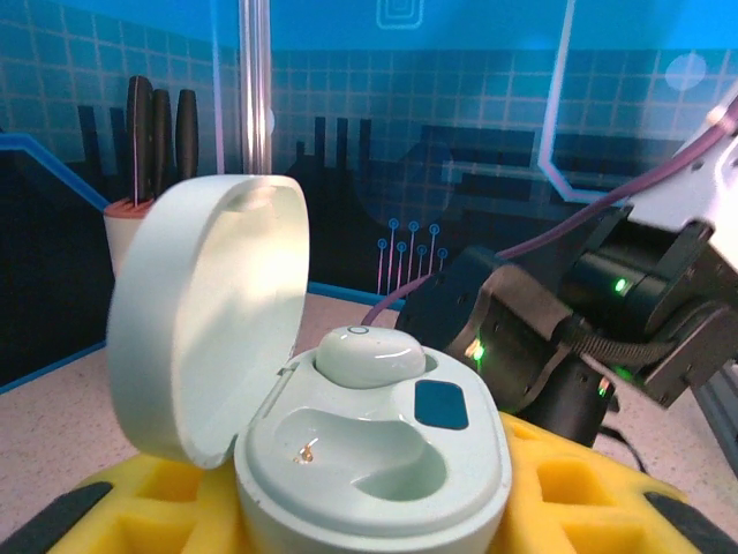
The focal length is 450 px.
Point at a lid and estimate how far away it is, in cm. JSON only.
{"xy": [211, 285], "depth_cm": 7.2}
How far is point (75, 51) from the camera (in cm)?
52.3
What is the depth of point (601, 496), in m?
0.063
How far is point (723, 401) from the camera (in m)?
0.526
